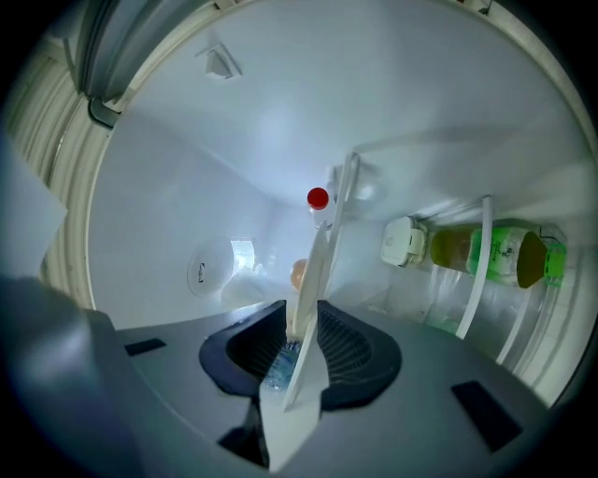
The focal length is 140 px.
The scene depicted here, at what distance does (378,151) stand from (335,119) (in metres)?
0.06

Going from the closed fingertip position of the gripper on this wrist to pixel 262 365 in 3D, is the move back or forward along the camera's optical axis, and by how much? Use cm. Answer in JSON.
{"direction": "back", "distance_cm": 3.8}

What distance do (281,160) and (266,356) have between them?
8.86 inches

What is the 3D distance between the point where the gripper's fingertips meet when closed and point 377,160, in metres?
0.17

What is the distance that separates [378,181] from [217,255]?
0.30 meters

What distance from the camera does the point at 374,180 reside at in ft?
0.61

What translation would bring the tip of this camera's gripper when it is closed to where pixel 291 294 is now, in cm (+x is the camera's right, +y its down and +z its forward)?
(-1.1, 6.6, 17.0)

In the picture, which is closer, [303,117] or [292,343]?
[303,117]

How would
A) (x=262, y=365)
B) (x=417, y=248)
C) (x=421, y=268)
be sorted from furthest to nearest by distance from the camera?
(x=421, y=268) → (x=417, y=248) → (x=262, y=365)

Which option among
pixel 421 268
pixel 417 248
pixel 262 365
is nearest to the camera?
pixel 262 365

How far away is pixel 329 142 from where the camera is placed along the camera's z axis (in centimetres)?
13.4

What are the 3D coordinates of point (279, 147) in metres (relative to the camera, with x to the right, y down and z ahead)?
(-0.025, -0.114, 0.161)

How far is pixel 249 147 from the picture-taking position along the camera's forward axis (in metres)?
0.17

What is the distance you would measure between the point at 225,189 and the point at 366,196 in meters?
0.27

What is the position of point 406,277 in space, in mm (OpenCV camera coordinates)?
(319, 122, 353)

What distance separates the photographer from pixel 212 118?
0.369 feet

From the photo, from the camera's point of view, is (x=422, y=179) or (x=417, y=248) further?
(x=417, y=248)

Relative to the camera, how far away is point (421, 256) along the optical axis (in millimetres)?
228

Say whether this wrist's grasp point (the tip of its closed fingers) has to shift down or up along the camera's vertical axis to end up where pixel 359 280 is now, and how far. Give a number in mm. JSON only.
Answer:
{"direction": "down", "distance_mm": 77}

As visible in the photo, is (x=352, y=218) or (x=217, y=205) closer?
(x=217, y=205)

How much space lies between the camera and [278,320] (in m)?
0.09

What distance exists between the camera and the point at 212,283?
241 mm

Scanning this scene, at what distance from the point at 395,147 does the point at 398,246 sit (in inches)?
8.91

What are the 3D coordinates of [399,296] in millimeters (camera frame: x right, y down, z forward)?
(299, 180, 354)

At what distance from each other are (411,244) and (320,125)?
0.25 metres

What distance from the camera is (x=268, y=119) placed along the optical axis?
0.11 meters

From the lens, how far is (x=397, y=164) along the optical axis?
0.13 m
